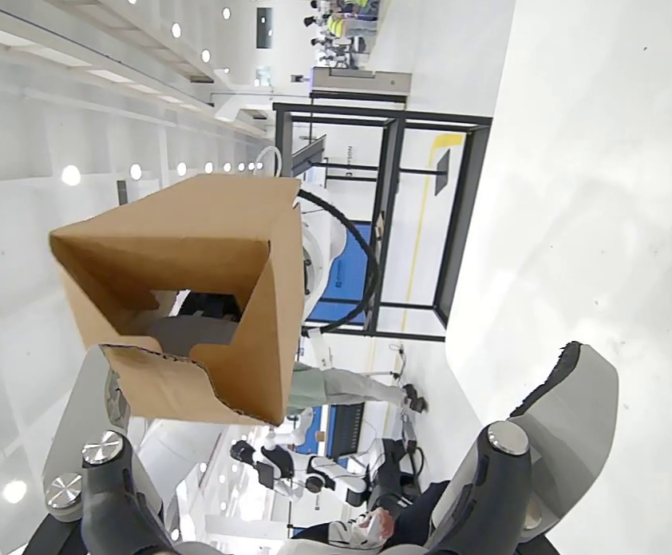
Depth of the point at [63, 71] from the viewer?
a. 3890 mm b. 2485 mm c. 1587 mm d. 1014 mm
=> a.
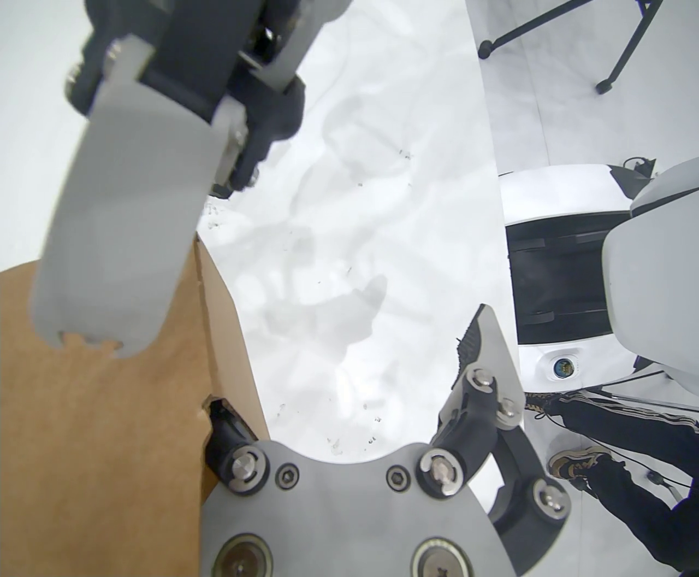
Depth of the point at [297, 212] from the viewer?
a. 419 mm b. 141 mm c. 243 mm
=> c.
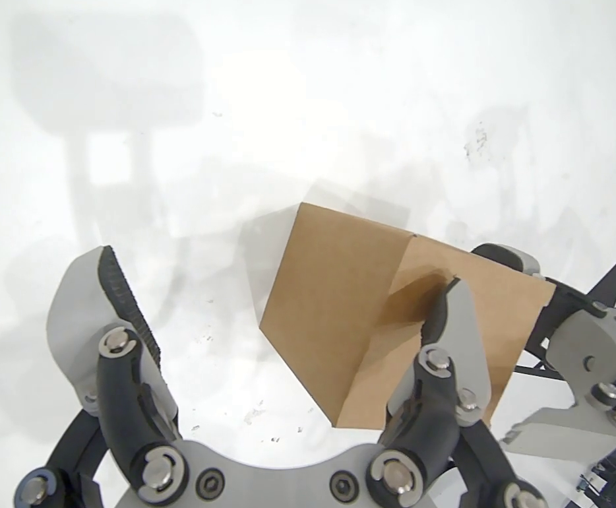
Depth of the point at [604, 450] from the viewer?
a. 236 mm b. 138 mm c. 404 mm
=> b.
